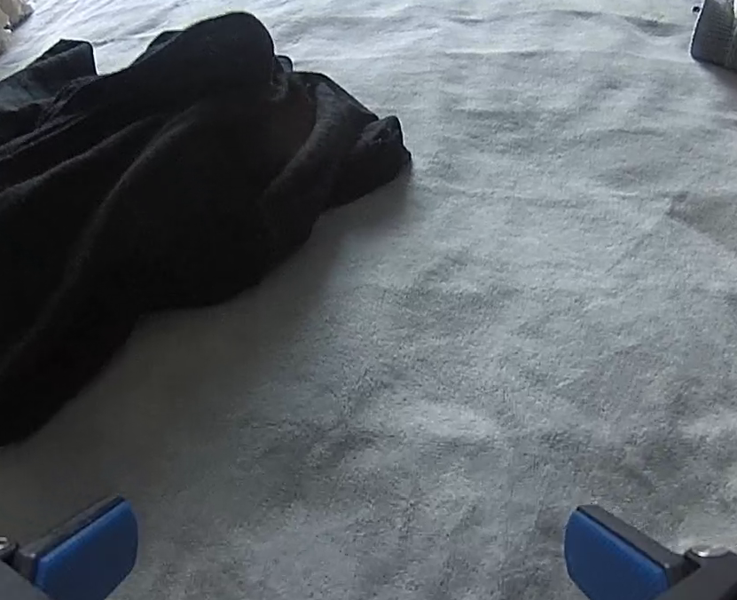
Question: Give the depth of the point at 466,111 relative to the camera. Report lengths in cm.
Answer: That's 30.4 cm.

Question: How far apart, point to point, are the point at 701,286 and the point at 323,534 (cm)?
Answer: Best guess: 15.7 cm.

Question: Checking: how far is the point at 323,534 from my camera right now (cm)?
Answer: The depth is 16.5 cm.

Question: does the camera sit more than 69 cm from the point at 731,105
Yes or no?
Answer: No.

